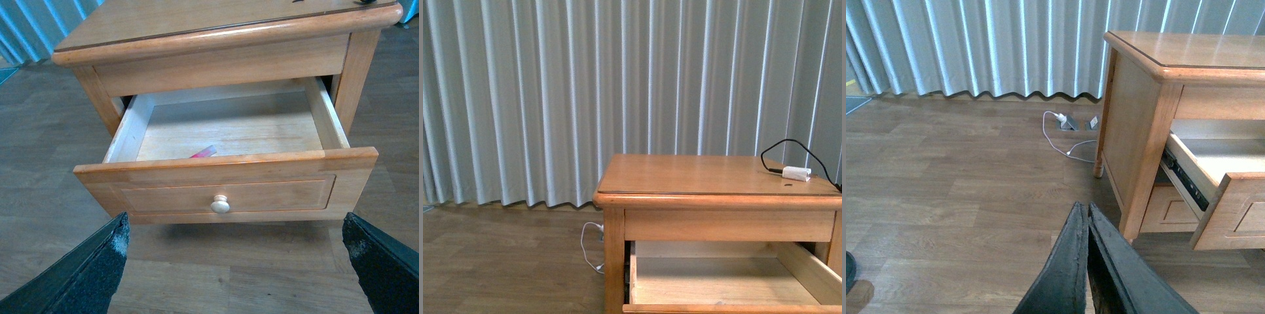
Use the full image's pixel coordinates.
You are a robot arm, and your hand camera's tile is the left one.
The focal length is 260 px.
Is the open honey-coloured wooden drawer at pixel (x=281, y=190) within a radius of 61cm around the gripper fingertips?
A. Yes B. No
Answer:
A
